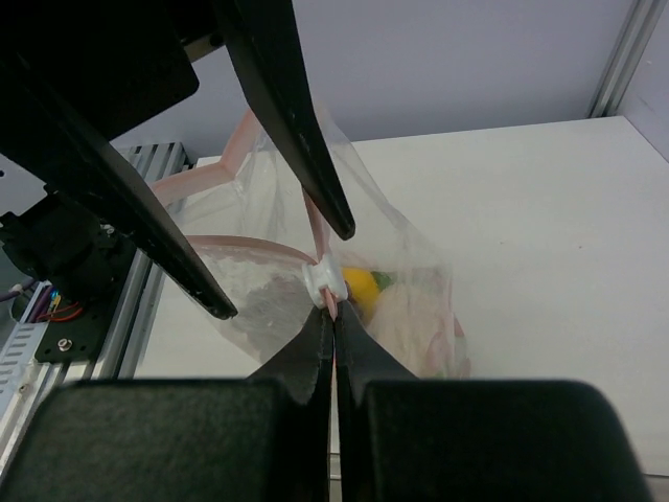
What's the range from the camera to the spot at (649, 464), in centimetres? Answer in a sentence. The estimated depth of the spot at (649, 464) from the camera is 33.9 centimetres.
The spot at (213, 137) is less than 40 centimetres from camera, true? Reply YES or NO. NO
Is it the spot at (345, 226) or the spot at (533, 288) that's farther from the camera? Answer in a sentence. Of the spot at (345, 226) and the spot at (533, 288), the one farther from the camera is the spot at (533, 288).
The spot at (502, 316): less than 20 centimetres from camera? Reply YES or NO. NO
please estimate depth for the spot at (116, 142)
[centimetres] Answer in a sentence. From where the picture was taken, the spot at (116, 142) is about 71.5 centimetres away.
distance from camera to the spot at (595, 49), in centimetres? Answer in a sentence. As far as I can tell, the spot at (595, 49) is 62.7 centimetres from the camera.
